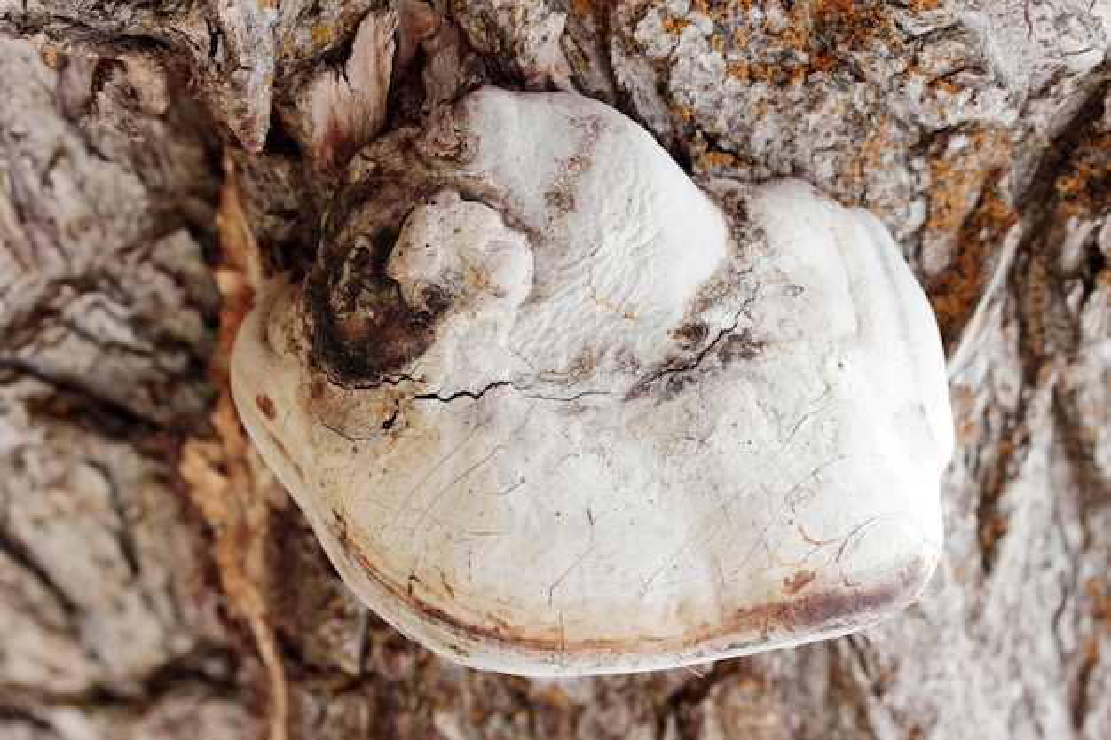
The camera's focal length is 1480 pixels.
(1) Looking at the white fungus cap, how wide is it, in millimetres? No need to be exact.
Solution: 150
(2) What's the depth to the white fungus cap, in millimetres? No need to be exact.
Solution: 314
